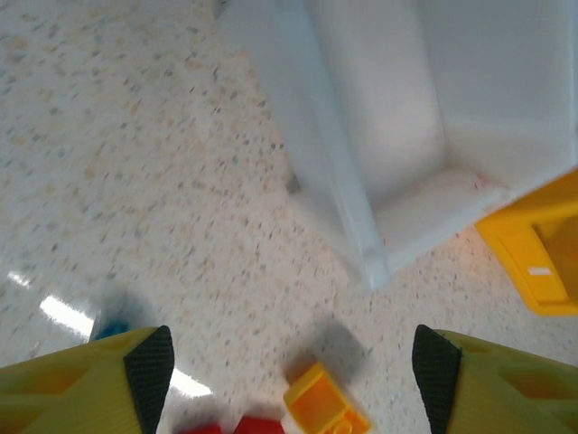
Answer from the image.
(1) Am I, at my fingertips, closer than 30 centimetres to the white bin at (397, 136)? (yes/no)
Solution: Yes.
